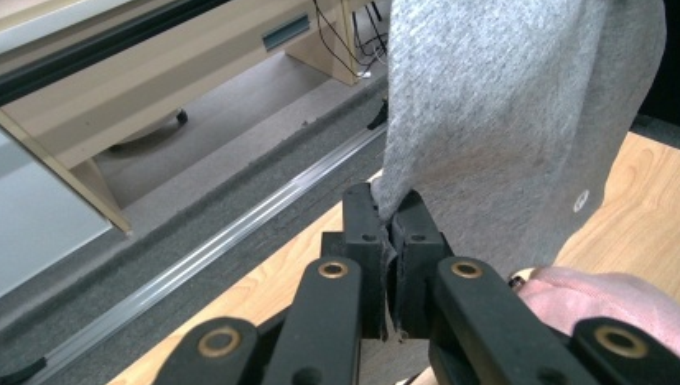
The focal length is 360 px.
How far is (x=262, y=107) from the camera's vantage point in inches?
66.27

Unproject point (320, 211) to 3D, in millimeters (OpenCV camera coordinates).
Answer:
(-69, 66, 1255)

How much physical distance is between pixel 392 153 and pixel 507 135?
0.053m

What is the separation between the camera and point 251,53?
1303 mm

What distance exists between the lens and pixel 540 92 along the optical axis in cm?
12.5

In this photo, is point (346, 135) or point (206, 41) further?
point (346, 135)

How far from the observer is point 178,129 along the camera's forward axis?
1678mm

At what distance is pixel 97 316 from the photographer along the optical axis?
1117mm

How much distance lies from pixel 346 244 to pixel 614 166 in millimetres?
512

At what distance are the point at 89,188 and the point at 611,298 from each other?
1400mm

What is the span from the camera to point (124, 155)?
1615mm

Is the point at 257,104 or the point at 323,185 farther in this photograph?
the point at 257,104

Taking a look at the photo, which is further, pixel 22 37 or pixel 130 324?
pixel 130 324

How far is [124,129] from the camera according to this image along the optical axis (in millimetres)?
1146

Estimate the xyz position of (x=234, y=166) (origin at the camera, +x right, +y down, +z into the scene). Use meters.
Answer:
(-0.427, -0.104, 1.449)

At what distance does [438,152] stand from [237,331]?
0.072 metres

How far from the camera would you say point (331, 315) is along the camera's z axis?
0.060 m

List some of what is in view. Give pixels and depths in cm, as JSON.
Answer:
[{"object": "grey beanie", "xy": [504, 119], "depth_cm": 11.2}]
